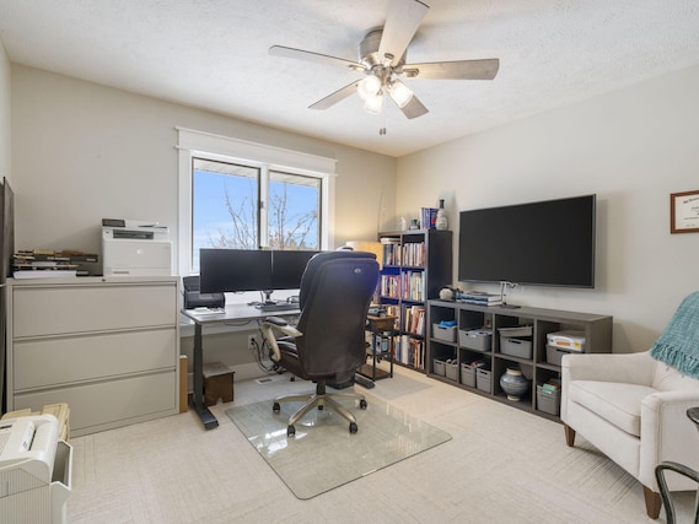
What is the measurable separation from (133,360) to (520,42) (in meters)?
3.23

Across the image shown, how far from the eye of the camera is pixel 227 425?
2504 millimetres

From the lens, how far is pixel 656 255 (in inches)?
94.6

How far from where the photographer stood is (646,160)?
8.09 feet

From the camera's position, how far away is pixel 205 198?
11.4 ft

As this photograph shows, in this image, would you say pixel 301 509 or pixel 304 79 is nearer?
pixel 301 509

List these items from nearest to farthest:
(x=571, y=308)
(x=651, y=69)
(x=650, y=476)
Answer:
(x=650, y=476) → (x=651, y=69) → (x=571, y=308)

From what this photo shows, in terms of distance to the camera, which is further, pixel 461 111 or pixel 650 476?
pixel 461 111

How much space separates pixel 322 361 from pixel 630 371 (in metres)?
1.92

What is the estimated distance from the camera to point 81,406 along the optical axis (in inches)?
93.8

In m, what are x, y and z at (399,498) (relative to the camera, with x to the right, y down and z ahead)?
(0.25, 1.14, 1.72)

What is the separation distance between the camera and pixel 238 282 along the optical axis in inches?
124

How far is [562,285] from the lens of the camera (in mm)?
2766

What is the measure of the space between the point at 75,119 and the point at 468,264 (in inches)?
137

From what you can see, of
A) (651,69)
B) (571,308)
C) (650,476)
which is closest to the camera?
(650,476)

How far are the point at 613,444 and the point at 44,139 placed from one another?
4.07 meters

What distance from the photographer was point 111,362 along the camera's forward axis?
2474 mm

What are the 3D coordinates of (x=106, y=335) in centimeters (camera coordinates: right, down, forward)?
(-161, 49, 247)

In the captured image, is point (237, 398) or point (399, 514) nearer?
point (399, 514)

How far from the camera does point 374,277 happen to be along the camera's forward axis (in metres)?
2.37

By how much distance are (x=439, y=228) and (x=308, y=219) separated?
4.77 ft

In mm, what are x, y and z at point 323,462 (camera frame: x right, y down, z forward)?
(-141, 1131, 2035)

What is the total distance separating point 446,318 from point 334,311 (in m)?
1.78
